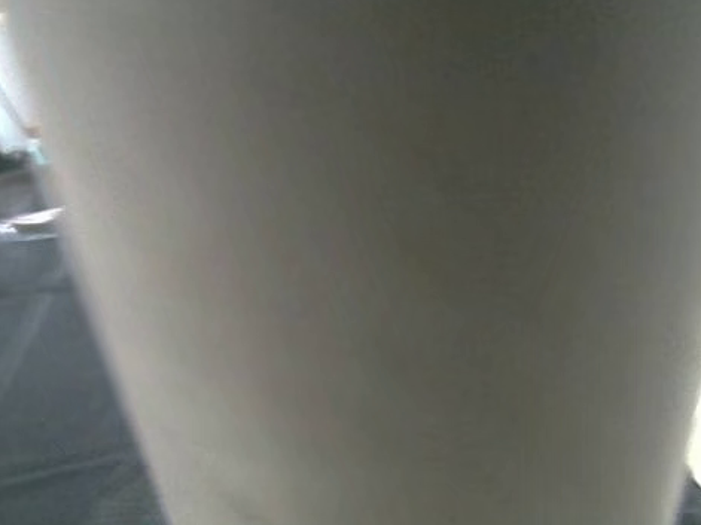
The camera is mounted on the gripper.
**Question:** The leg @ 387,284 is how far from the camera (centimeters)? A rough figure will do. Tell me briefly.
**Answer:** The z-distance from the camera to the leg @ 387,284 is 4 cm.

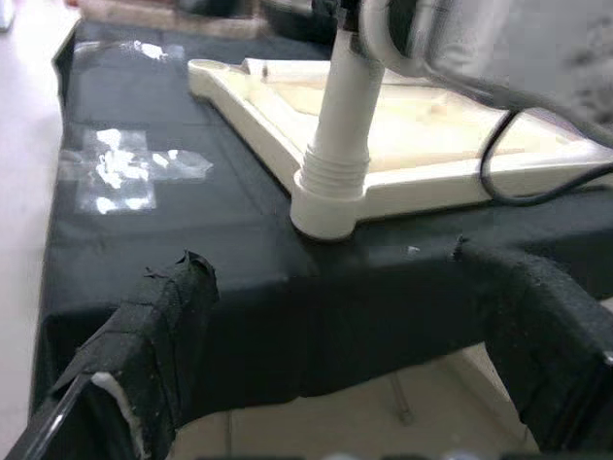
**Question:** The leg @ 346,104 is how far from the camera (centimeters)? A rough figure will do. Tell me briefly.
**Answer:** The z-distance from the camera to the leg @ 346,104 is 22 cm.

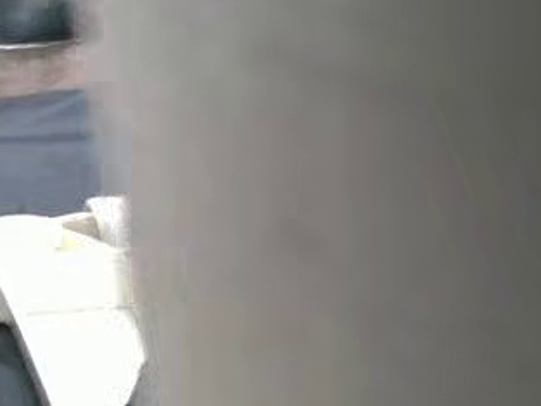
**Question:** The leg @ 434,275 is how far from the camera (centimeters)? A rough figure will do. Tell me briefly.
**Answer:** The z-distance from the camera to the leg @ 434,275 is 4 cm.

